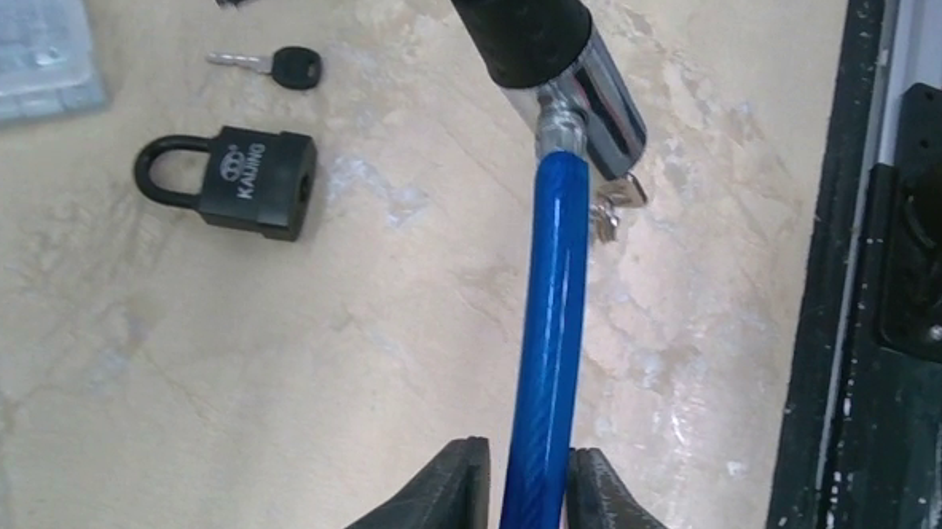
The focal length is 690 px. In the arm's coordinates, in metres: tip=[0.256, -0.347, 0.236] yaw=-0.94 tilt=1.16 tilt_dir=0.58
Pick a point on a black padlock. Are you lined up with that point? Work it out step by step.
Black padlock: pixel (254, 198)
Going straight down, the gripper lands at: (526, 457)
Gap right in the image ≈ -0.126 m
Gap up in the image ≈ 0.156 m
Image right, in the arm's axes = (cos(yaw), sin(yaw)) = (cos(-0.94), sin(-0.94)) = (0.590, -0.808)
Image up, in the arm's axes = (-sin(yaw), cos(yaw)) = (0.808, 0.590)
Move = gap right · image right + gap up · image up = -0.126 · (0.590, -0.808) + 0.156 · (0.808, 0.590) = (0.052, 0.194) m
Target = tip + move = (0.256, -0.347) + (0.052, 0.194) = (0.308, -0.153) m
Length of the move = √(0.052² + 0.194²) = 0.201 m
Lined up (within 0.02 m)? 0.201 ≥ 0.02, so no
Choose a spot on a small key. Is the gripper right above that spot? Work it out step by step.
Small key: pixel (295, 69)
Going straight down, the gripper lands at: (526, 457)
Gap right in the image ≈ -0.121 m
Gap up in the image ≈ 0.251 m
Image right, in the arm's axes = (cos(yaw), sin(yaw)) = (cos(-0.94), sin(-0.94)) = (0.590, -0.808)
Image up, in the arm's axes = (-sin(yaw), cos(yaw)) = (0.808, 0.590)
Move = gap right · image right + gap up · image up = -0.121 · (0.590, -0.808) + 0.251 · (0.808, 0.590) = (0.131, 0.246) m
Target = tip + move = (0.256, -0.347) + (0.131, 0.246) = (0.387, -0.101) m
Length of the move = √(0.131² + 0.246²) = 0.279 m
Lined up (within 0.02 m)? 0.279 ≥ 0.02, so no
